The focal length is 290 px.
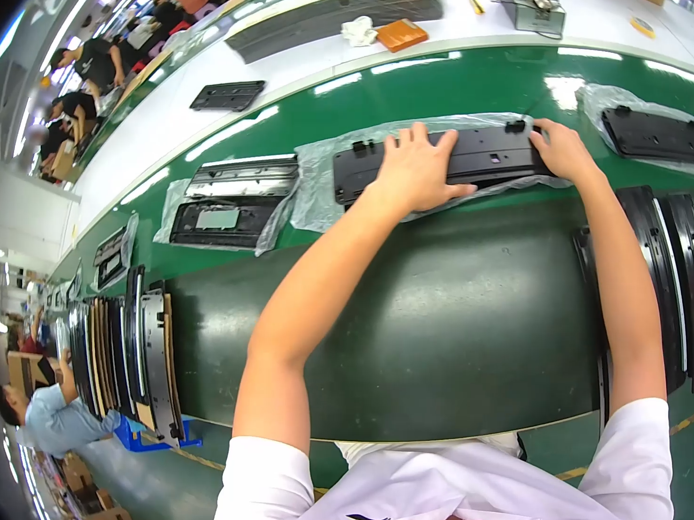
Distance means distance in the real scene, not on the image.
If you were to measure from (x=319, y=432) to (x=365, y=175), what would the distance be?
1.396 ft

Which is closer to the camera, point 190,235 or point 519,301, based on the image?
point 519,301

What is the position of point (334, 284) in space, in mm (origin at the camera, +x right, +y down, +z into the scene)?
(-14, 27, 318)

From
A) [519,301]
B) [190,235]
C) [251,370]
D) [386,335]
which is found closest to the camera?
[251,370]

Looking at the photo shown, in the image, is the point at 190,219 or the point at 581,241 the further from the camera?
the point at 190,219

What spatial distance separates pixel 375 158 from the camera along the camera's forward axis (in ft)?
1.43

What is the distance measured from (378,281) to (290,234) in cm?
20.9

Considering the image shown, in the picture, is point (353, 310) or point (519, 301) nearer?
point (519, 301)

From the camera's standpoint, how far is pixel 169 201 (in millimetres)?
665

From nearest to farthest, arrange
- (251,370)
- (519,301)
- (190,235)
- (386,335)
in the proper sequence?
1. (251,370)
2. (519,301)
3. (386,335)
4. (190,235)

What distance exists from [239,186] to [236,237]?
0.11 m

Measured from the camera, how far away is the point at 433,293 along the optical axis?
39.6cm

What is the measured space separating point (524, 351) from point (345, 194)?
1.116 feet

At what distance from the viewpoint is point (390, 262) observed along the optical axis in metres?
0.43

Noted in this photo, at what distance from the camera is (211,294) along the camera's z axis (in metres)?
0.57

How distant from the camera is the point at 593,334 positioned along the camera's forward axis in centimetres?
29.2

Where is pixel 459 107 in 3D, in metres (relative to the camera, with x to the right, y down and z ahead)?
(0.313, -0.451, 0.715)

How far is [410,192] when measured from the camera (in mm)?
326

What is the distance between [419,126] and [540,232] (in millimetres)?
236

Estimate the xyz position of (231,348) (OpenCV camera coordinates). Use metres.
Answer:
(-0.230, 0.169, 0.518)

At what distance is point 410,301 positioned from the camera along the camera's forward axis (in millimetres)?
404

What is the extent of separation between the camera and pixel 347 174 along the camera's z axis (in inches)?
16.82

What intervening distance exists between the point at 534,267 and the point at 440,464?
303mm
